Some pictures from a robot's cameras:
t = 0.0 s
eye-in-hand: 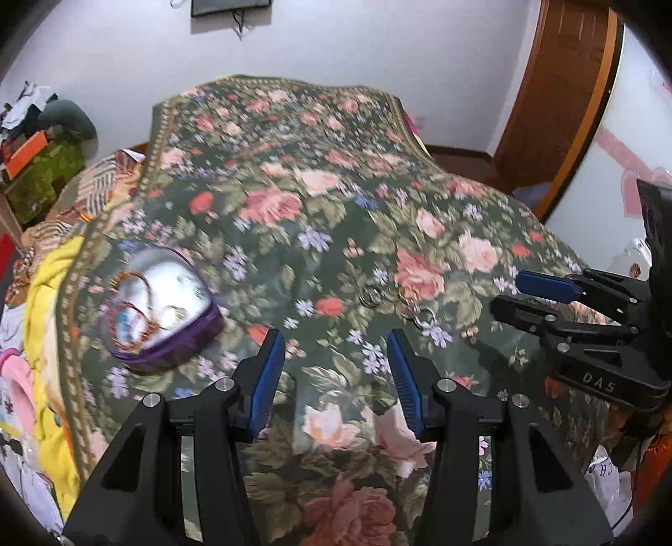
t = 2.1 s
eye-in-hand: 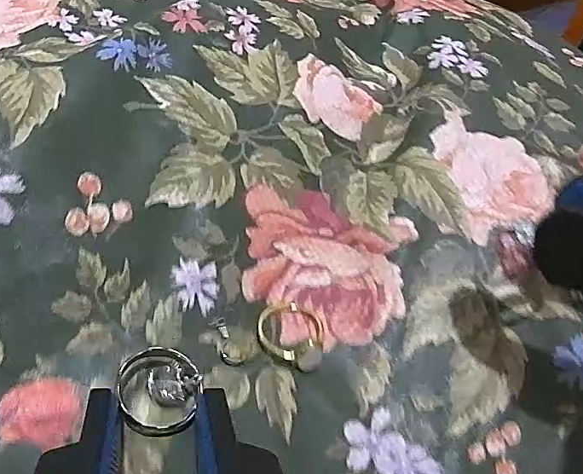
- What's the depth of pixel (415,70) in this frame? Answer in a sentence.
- That's 0.203 meters.
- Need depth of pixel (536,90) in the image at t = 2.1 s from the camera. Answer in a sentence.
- It's 0.188 meters away.
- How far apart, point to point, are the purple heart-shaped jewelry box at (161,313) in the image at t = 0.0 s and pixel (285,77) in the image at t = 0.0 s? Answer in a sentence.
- My estimate is 1.457 meters.
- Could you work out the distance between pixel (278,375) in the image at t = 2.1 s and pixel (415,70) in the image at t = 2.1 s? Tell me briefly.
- Looks like 0.134 meters.
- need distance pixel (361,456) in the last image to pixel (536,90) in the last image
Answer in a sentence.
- They're about 0.151 meters apart.
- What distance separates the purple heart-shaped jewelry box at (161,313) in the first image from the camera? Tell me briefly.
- About 0.156 meters.
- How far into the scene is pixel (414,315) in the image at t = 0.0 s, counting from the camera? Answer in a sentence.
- It's about 0.216 meters away.
